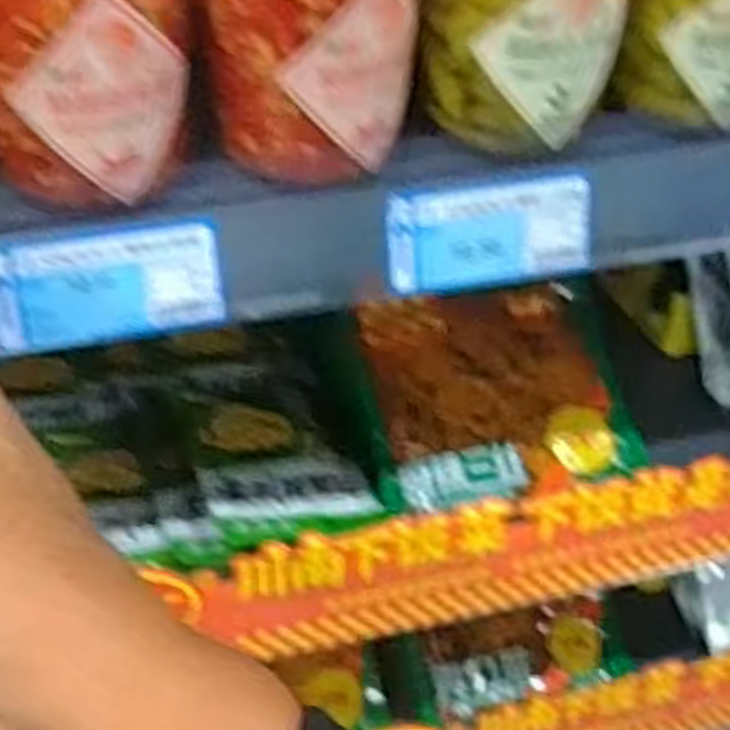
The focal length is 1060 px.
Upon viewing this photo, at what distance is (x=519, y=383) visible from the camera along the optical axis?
57.1 cm

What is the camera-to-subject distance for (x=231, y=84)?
38.9 cm

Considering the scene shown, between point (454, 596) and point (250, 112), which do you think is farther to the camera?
point (454, 596)

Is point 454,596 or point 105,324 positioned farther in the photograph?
point 454,596

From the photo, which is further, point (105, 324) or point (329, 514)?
point (329, 514)

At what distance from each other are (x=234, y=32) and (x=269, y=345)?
30.1cm

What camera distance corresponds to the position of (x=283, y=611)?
50.8cm

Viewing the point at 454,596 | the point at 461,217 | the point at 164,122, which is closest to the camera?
the point at 164,122

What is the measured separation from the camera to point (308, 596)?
1.671 ft

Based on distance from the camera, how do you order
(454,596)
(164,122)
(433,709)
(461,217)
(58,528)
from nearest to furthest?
1. (58,528)
2. (164,122)
3. (461,217)
4. (454,596)
5. (433,709)

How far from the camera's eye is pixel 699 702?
680 mm

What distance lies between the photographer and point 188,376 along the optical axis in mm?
622

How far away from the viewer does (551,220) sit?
1.410 ft

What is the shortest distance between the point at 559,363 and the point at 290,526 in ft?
0.571

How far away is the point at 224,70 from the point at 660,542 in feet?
1.104

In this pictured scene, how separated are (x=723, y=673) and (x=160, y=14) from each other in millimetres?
538

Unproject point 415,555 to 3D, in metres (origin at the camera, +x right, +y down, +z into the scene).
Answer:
(0.025, 0.094, 0.517)

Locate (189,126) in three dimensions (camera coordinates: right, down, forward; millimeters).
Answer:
(-64, -86, 397)

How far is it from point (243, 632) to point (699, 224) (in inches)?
10.89

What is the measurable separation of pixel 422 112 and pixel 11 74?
0.151 m

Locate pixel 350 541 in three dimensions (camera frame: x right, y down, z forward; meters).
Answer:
(-0.007, 0.086, 0.507)

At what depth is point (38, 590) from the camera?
231mm

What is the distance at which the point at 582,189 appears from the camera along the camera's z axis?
43.0cm
